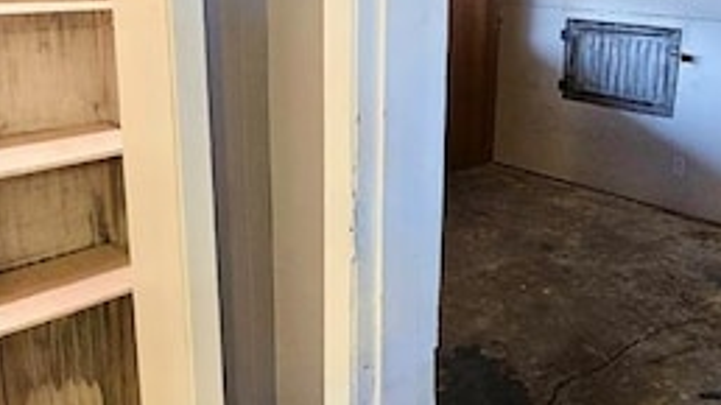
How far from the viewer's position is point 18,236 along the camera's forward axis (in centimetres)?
208

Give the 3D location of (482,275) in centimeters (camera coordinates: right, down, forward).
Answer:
(58, 32, 350)

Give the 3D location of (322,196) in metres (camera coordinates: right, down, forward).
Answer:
(-0.06, -0.02, 1.19)

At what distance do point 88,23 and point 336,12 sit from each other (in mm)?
1249

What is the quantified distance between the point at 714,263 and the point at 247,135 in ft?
9.87

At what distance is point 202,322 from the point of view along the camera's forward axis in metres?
1.30

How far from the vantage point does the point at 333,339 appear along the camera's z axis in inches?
48.6

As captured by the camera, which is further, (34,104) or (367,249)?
(34,104)

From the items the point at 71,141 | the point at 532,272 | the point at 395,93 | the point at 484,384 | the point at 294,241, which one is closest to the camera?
the point at 395,93

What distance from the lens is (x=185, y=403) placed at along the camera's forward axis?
4.45 feet

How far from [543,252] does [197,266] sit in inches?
108

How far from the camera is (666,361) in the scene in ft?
9.17

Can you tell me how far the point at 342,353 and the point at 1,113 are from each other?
50.5 inches

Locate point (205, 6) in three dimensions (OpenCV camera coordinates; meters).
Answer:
(-0.26, -0.33, 1.16)

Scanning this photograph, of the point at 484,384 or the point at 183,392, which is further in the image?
the point at 484,384

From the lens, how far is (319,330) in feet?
4.23

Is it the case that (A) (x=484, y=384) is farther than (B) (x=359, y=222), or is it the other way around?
(A) (x=484, y=384)

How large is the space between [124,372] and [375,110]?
162cm

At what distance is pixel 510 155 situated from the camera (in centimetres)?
511

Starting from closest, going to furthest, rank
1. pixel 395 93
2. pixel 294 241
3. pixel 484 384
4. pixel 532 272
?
pixel 395 93
pixel 294 241
pixel 484 384
pixel 532 272

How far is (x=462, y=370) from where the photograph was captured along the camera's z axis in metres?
2.77

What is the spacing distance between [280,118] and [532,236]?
2.90m

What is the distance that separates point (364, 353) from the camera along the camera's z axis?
4.01ft
